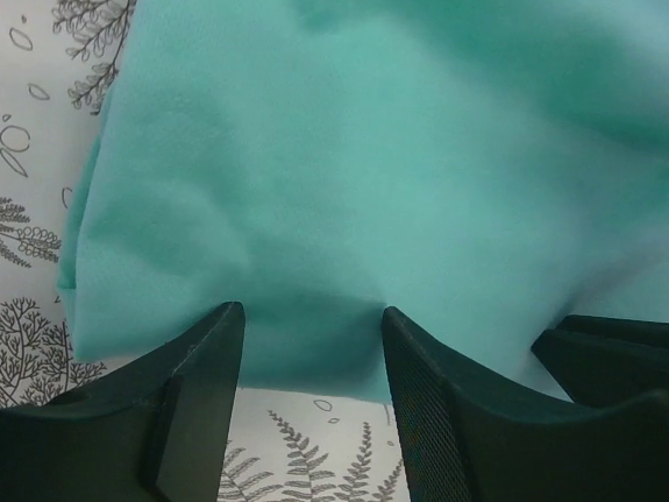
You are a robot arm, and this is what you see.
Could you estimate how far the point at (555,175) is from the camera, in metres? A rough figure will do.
I'd say 0.18 m.
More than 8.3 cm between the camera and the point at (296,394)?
Yes
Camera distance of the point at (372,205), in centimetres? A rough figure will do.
It's 15 cm away.
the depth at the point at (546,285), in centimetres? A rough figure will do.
It's 18 cm away.
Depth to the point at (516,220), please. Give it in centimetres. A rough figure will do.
17 cm from the camera.
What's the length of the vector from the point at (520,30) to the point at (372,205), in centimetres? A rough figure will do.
approx 7 cm
